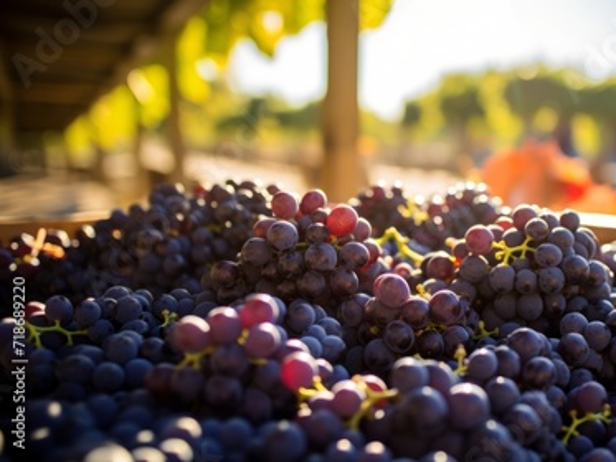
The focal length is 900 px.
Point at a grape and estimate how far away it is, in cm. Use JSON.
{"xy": [468, 406], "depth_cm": 35.8}
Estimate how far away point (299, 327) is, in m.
0.419
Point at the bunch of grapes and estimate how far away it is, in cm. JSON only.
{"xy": [426, 212], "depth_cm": 58.5}
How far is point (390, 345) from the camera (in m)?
0.421
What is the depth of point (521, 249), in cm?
46.5
